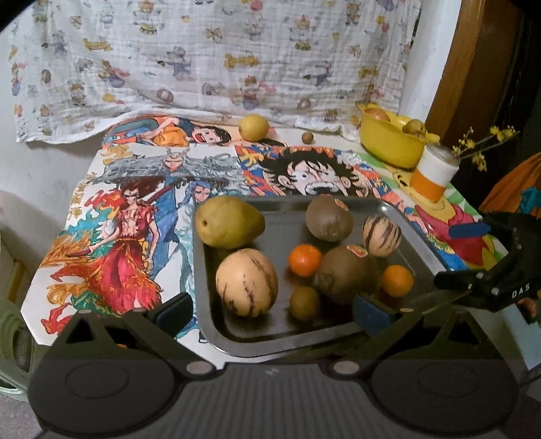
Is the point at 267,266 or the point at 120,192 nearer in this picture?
the point at 267,266

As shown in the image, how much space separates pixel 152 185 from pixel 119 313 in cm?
18.2

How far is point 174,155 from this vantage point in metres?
0.389

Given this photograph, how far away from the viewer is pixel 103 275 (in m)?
0.210

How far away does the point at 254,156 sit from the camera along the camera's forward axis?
43.2cm

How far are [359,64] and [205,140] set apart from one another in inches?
15.68

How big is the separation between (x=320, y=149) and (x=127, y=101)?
0.429 metres

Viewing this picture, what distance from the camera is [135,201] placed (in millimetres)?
279

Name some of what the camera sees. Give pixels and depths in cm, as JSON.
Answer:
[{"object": "green pear", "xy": [228, 222], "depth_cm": 23.5}, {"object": "yellow bowl", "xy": [389, 144], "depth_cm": 47.5}, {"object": "small kiwi", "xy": [305, 303], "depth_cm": 20.3}, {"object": "yellow fruit", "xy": [254, 127], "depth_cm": 45.3}, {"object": "metal tray", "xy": [338, 334], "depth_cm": 18.9}, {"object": "small brown fruit", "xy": [307, 137], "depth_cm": 50.9}]

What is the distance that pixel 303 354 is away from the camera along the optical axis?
0.181 meters

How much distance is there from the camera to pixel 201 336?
19.0 cm

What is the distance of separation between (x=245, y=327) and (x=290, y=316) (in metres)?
0.042

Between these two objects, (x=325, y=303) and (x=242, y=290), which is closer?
(x=242, y=290)

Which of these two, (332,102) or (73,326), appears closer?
(73,326)

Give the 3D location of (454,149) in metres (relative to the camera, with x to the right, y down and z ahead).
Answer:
(0.377, -0.175, 0.395)

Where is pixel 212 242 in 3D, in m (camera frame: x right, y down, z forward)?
(-0.058, 0.008, 0.237)

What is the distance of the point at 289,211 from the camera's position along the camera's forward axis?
32.8cm

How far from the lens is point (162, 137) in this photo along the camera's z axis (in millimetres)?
423
